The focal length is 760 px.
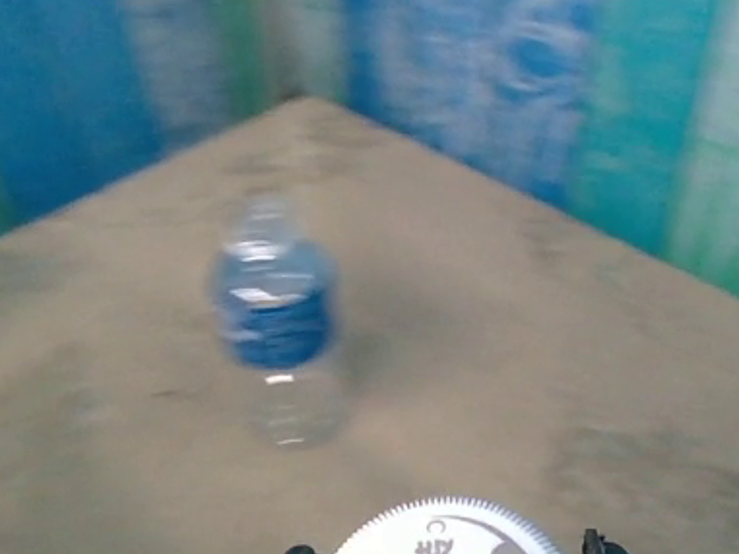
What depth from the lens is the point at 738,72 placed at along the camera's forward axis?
1.594 feet

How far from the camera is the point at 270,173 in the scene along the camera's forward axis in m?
0.711

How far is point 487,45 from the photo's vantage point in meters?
0.640

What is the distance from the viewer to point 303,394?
1.452 feet

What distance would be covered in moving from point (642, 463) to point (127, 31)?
592mm

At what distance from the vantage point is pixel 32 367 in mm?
542

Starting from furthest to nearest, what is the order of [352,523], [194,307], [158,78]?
[158,78], [194,307], [352,523]

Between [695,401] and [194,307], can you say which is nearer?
[695,401]

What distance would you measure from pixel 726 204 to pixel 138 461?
0.436m

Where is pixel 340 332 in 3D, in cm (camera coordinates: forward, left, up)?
(54.3, 2.0, -4.0)

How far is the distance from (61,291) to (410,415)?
297mm

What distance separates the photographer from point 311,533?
1.381 ft

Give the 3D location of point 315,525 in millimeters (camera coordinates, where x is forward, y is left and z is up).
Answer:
(425, 30, -140)

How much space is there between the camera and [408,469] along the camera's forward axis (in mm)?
448

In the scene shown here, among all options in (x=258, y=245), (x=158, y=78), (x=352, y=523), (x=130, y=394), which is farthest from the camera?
(x=158, y=78)

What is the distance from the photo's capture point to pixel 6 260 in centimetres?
63.9

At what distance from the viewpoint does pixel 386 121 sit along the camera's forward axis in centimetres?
78.5

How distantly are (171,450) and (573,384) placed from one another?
0.846 ft

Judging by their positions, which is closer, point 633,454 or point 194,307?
point 633,454

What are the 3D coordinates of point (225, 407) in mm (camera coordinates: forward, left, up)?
(498, 92, -85)

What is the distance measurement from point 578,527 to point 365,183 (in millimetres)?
379

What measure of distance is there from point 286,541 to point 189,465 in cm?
8.4

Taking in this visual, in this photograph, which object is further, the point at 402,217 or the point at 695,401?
the point at 402,217
